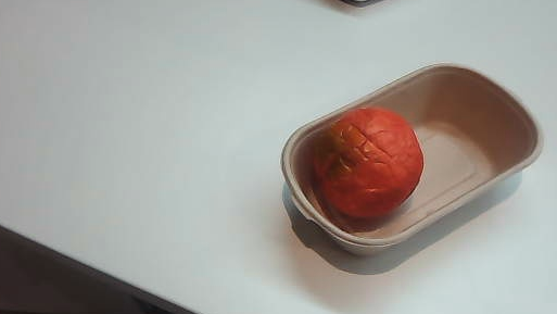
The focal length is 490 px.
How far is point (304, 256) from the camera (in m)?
0.348
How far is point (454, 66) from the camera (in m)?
0.388
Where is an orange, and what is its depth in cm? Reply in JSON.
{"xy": [368, 162], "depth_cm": 31.0}
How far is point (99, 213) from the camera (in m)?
0.359
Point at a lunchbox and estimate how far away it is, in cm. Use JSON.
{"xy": [495, 108], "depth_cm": 38.5}
